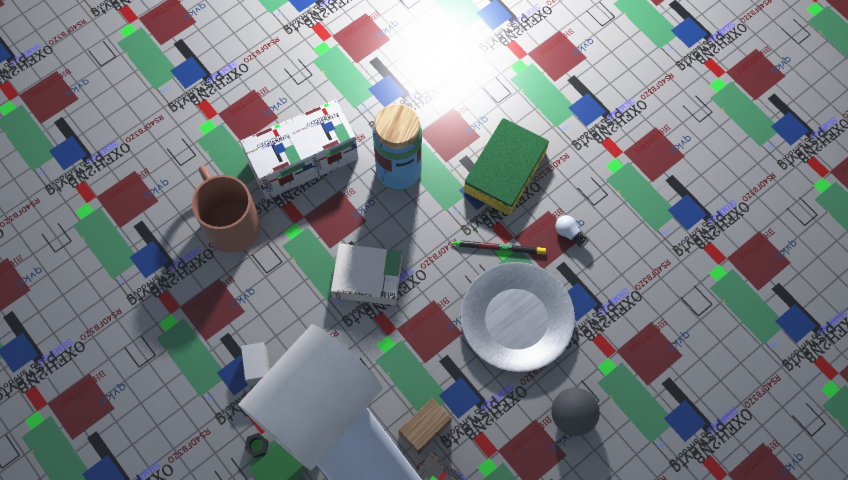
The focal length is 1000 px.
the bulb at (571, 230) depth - 1.32m
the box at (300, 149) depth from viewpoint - 1.31m
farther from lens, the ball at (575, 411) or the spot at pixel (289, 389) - the ball at (575, 411)
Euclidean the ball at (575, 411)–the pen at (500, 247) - 0.25m
